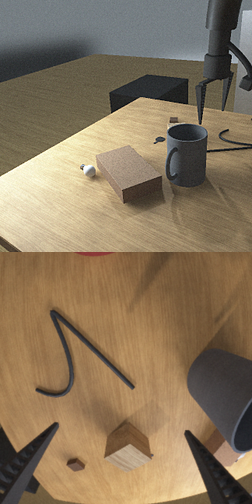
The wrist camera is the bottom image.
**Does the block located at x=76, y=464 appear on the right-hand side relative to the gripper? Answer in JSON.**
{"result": false}

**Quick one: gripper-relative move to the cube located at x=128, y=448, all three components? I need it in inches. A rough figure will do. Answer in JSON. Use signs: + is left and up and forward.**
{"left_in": 0, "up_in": -3, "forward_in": 2}

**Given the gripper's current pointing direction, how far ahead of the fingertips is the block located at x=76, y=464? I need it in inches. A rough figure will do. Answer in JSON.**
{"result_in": 3}

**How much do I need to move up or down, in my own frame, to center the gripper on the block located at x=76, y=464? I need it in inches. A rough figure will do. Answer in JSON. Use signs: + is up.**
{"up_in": -7}

